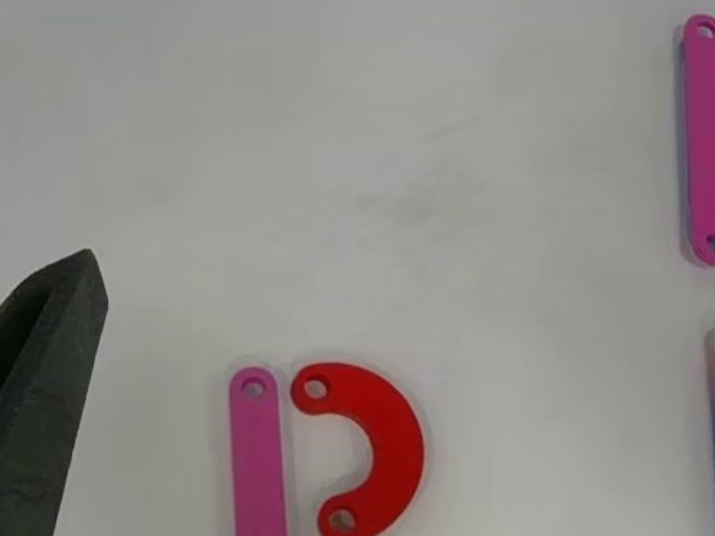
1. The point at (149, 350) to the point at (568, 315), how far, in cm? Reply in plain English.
Roughly 16.9 centimetres in a straight line.
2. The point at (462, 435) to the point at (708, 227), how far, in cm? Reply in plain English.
Roughly 14.5 centimetres in a straight line.
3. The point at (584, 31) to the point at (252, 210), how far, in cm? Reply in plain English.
Roughly 18.9 centimetres in a straight line.
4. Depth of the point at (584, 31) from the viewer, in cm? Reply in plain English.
I'd say 45.3 centimetres.
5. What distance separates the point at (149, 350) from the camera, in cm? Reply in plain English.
That's 36.0 centimetres.
